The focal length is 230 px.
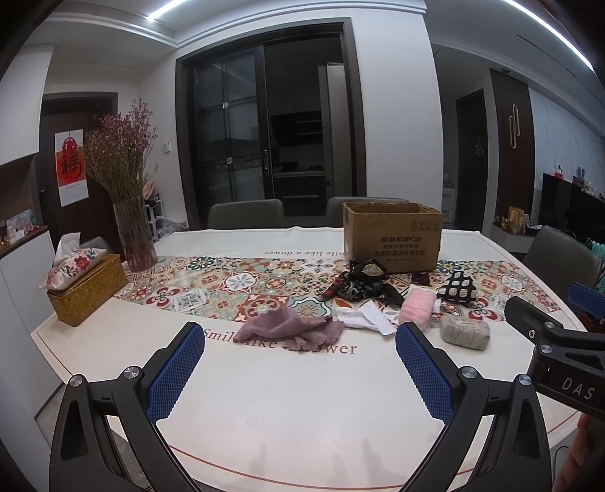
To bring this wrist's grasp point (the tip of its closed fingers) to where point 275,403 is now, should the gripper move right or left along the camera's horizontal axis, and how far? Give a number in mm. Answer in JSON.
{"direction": "left", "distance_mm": 31}

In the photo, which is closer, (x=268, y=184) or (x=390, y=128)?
(x=390, y=128)

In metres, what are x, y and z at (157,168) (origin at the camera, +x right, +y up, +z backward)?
(-1.378, 0.856, -1.819)

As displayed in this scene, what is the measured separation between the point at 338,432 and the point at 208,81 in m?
2.357

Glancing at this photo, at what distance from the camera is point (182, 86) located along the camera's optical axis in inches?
57.98

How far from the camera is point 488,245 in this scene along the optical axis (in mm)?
663

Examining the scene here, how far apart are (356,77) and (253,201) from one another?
3.938 ft

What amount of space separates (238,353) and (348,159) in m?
1.646

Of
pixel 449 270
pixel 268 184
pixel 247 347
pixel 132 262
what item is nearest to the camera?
pixel 247 347

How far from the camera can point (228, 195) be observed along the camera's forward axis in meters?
1.941

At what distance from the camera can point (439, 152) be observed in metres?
1.325

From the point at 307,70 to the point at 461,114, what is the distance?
2.420m

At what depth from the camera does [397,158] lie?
1.426 metres

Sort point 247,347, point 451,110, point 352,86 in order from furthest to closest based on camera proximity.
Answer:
point 451,110
point 352,86
point 247,347

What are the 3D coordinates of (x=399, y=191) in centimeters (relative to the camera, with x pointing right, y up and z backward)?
(71.5, 47.3, -152.2)

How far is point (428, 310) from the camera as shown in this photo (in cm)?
34.1

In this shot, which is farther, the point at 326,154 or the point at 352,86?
the point at 326,154

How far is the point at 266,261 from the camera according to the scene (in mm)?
663

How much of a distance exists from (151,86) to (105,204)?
4.088ft

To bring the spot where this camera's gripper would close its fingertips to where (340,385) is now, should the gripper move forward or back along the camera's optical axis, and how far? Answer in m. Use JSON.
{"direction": "forward", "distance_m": 0.148}

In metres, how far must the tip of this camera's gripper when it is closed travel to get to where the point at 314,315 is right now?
0.307

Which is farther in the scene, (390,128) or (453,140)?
(453,140)

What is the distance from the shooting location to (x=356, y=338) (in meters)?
0.359

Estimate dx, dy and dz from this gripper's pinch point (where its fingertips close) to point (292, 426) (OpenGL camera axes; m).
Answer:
(-0.009, -0.168, -0.096)

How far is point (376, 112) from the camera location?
1.323 metres

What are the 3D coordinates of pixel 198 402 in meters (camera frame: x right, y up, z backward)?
(-0.140, -0.200, -0.253)

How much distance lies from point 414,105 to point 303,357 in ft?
5.600
